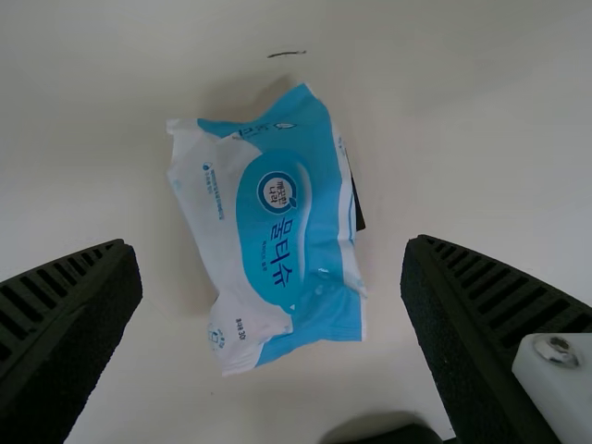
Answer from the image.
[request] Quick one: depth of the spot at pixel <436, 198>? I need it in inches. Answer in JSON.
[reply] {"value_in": 8.9}
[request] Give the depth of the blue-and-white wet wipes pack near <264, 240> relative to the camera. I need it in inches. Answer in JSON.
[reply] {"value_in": 6.4}
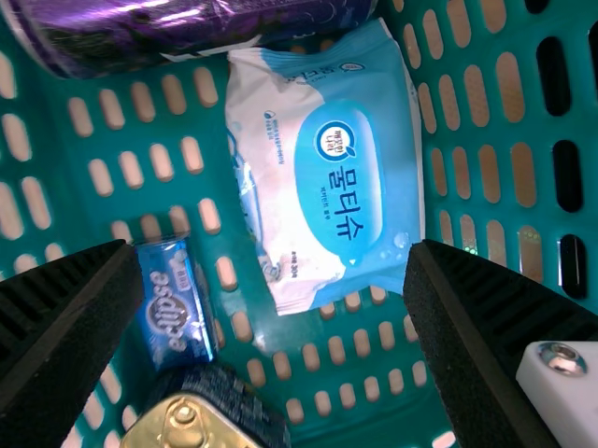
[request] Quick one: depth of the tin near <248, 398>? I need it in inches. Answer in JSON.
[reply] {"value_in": 8.9}
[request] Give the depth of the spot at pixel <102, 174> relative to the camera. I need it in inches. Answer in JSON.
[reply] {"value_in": 8.1}
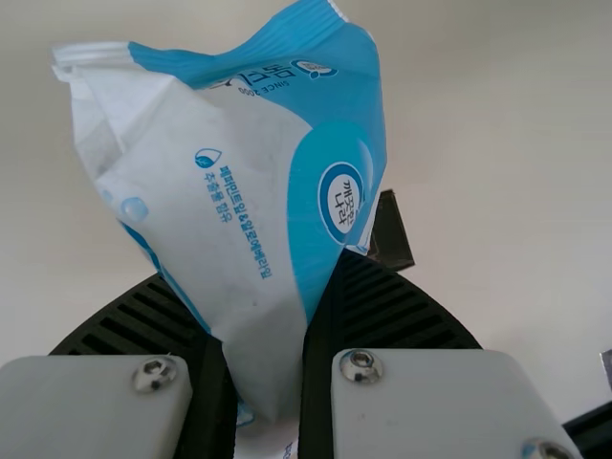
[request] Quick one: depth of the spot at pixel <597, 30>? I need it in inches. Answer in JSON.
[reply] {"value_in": 11.8}
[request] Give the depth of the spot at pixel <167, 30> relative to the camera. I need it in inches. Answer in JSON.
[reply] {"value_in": 9.8}
